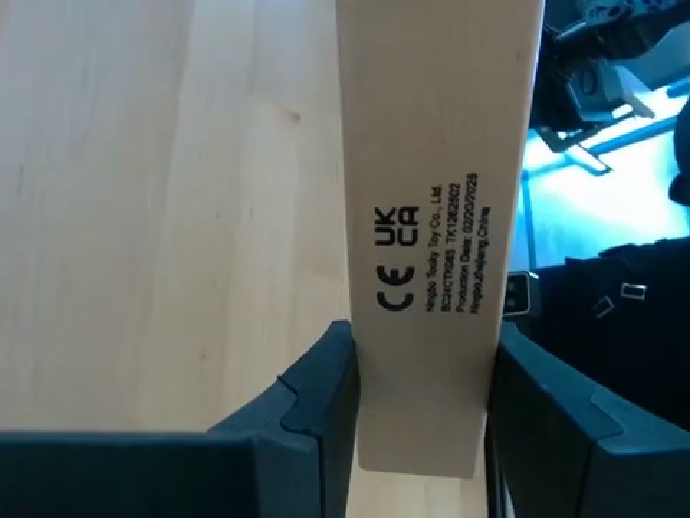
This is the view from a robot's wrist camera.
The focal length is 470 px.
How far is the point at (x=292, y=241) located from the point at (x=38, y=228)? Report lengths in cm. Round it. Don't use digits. Sixteen centimetres.
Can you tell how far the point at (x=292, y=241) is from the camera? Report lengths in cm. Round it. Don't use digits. Thirty-six centimetres.
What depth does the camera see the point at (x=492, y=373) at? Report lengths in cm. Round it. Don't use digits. Nine centimetres.
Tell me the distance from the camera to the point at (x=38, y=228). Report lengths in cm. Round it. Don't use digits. Twenty-five centimetres.
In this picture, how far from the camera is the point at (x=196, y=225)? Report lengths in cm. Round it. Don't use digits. Thirty-one centimetres.
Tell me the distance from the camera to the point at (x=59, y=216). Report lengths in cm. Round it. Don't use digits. Twenty-six centimetres.
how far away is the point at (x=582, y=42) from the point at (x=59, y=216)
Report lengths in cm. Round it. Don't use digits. Ninety-two centimetres.
